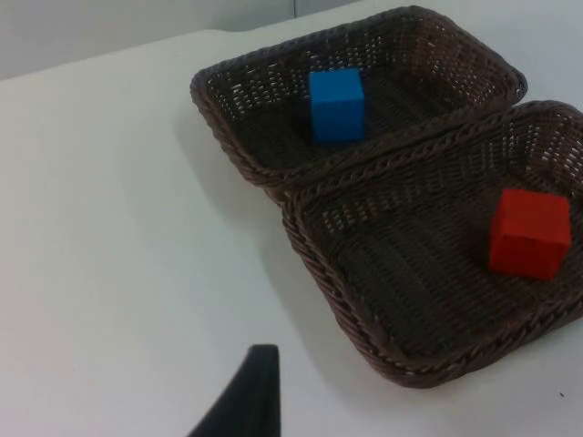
### Which one is farther, camera-wise: the table at <118, 209> or point <9, 350>? Format: JSON
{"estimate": "table at <118, 209>"}

### How far is point <23, 184> from where the picture was taken? Report lengths in inches. Format: JSON
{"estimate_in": 22.4}

### Find which of point <52, 300> and point <243, 71> lies farther from the camera. Format: JSON
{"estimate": "point <243, 71>"}

### I'm trying to tell which is farther from the camera, point <121, 208> or point <388, 330>. Format: JSON
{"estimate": "point <121, 208>"}

### I need the actual distance from the table at <118, 209> to point <23, 184>, not the on-screen one. Report lengths in inches. Format: JSON
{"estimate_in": 4.4}

### distance from camera to point <509, 237>? Report lengths in inches. Format: JSON
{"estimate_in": 16.8}

